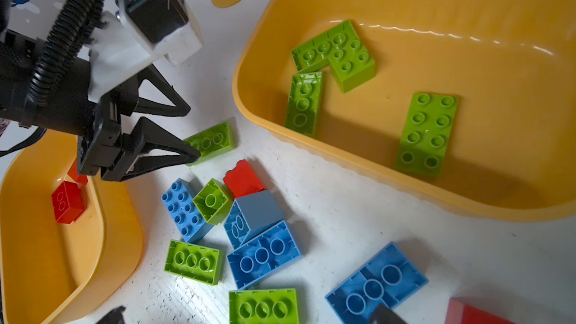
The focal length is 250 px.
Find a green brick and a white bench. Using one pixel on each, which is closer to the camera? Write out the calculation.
Green brick: at (211, 139), depth ≈ 29.3 cm
White bench: at (339, 206), depth ≈ 22.5 cm
Compare the depths: 22.5 < 29.3
Answer: white bench
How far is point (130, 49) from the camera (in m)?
0.171
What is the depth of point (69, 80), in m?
0.178
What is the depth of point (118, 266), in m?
0.263
